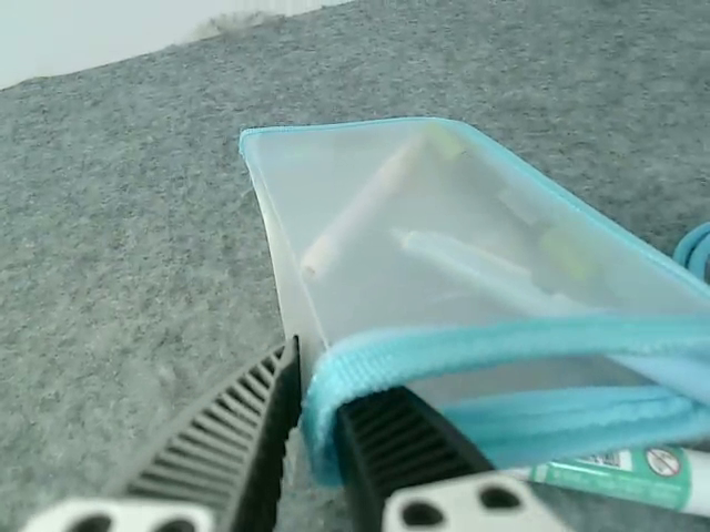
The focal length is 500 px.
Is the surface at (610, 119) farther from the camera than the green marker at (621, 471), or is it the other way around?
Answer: The surface at (610, 119), it's more distant.
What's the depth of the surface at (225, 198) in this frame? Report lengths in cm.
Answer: Close to 26.5 centimetres.
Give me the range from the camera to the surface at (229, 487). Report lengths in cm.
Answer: 8.0 centimetres or so.
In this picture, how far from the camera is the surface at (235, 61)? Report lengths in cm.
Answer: It's roughly 34.2 centimetres from the lens.
